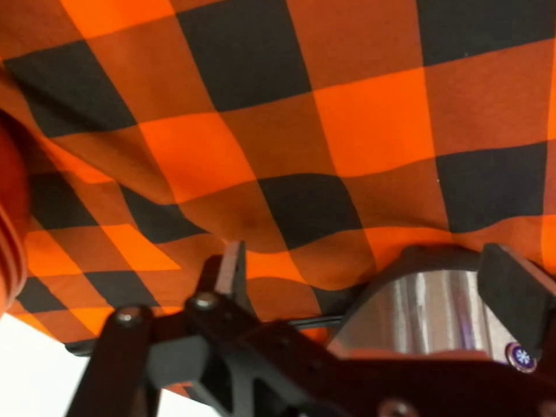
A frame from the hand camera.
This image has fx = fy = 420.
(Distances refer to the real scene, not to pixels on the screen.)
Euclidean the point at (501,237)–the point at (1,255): 8.2 inches
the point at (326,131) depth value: 6.7 inches
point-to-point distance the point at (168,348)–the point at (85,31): 4.9 inches
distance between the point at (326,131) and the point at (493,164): 2.6 inches
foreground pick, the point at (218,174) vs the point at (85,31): The point at (85,31)
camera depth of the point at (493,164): 6.5 inches
